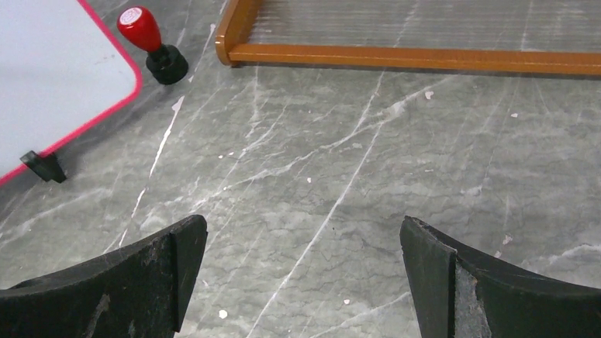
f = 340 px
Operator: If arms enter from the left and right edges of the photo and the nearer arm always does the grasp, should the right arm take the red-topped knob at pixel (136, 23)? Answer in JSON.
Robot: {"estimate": "no"}
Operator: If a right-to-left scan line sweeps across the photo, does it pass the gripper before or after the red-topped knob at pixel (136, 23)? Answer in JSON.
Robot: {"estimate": "before"}
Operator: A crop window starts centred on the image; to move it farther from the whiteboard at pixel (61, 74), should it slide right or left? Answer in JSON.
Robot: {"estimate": "right"}
